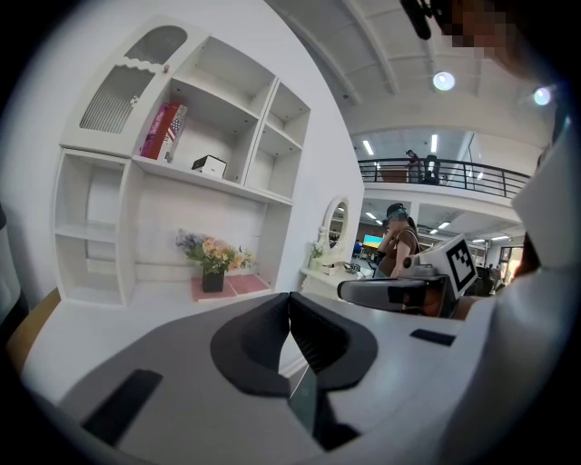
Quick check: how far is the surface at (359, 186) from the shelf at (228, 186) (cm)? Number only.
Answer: 221.4
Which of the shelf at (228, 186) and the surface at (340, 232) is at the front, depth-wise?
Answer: shelf at (228, 186)
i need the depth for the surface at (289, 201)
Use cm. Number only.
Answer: 70.2
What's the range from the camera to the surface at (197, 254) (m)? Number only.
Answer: 0.555
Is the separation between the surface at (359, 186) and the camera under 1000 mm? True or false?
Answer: false
